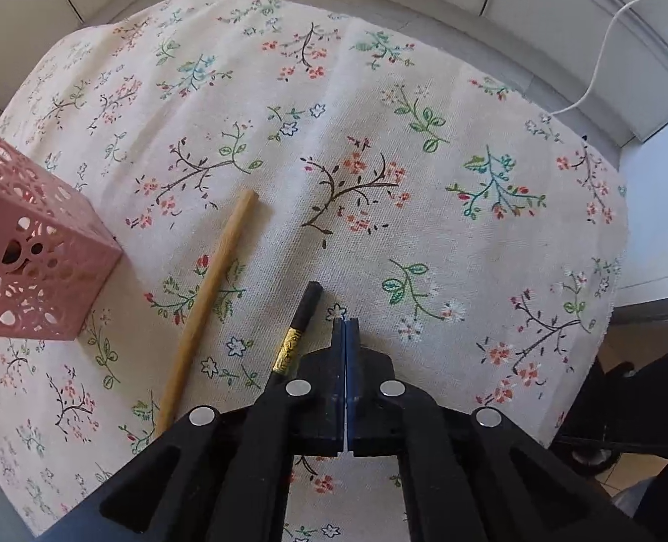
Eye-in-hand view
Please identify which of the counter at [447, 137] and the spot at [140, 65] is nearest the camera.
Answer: the counter at [447, 137]
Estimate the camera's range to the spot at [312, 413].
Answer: approximately 76 millimetres
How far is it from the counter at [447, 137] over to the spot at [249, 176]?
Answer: approximately 105 millimetres
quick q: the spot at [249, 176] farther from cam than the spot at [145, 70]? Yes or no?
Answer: no
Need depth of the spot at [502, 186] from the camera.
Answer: approximately 136 millimetres
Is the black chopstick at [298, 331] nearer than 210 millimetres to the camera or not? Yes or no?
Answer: yes
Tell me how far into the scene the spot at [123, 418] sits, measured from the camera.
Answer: approximately 123 millimetres
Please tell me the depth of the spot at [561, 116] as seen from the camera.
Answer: approximately 441 millimetres
